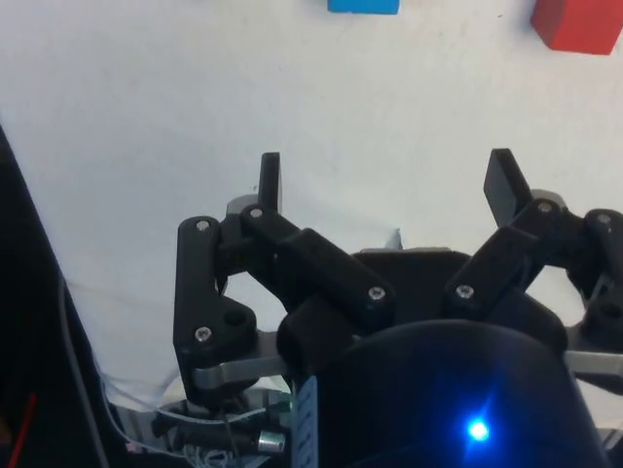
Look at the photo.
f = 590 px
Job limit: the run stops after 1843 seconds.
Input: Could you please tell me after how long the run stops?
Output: The run stops after 1843 seconds.
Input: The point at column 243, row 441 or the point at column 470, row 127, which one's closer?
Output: The point at column 470, row 127.
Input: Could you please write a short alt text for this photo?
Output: A black robotic gripper with a glowing blue light is open above a white surface with colored blocks at the far edge.
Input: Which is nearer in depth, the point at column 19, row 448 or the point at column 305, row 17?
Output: The point at column 305, row 17.
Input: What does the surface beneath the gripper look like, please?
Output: A plain white surface
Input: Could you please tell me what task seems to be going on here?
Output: Probably picking up or moving blocks
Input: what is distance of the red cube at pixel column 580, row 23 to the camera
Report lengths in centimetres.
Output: 42.7cm.
